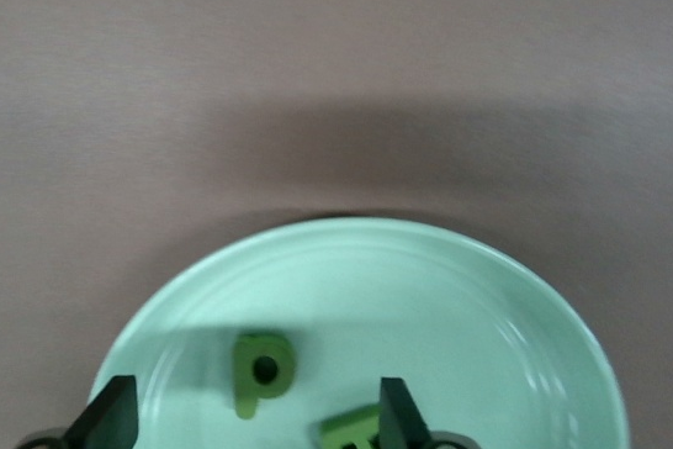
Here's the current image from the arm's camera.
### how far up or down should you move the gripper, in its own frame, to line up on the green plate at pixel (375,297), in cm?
up: 3.3 centimeters

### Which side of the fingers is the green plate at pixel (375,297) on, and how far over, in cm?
right: 4.4 centimeters

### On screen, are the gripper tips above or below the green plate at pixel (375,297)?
below

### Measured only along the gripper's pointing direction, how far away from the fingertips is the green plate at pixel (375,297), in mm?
24 millimeters

